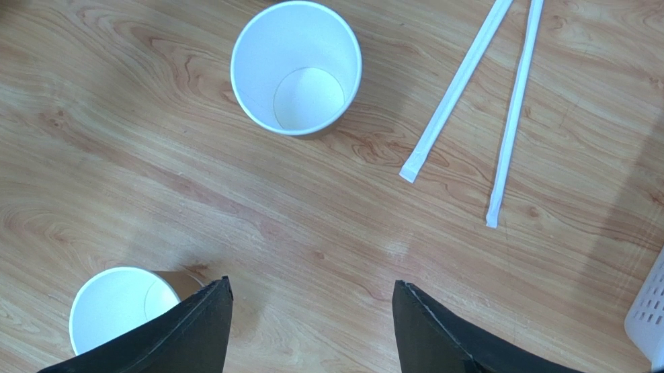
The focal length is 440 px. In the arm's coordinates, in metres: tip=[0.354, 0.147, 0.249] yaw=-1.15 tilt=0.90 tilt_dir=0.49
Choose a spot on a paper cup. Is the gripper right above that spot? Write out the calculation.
Paper cup: at (295, 56)
Going straight down, the gripper lands at: (336, 265)
Offset right in the image ≈ -0.030 m
Offset up in the image ≈ 0.168 m
Image right, in the arm's axes = (cos(yaw), sin(yaw)) = (cos(-1.15), sin(-1.15)) = (0.408, -0.913)
Image up, in the arm's axes = (-sin(yaw), cos(yaw)) = (0.913, 0.408)
Move = offset right × image right + offset up × image up = -0.030 × (0.408, -0.913) + 0.168 × (0.913, 0.408) = (0.141, 0.096) m
New position = tip + move = (0.354, 0.147) + (0.141, 0.096) = (0.495, 0.243) m
Length of the move = √(0.141² + 0.096²) = 0.171 m
Lined up (within 0.02 m)? 0.171 ≥ 0.02, so no
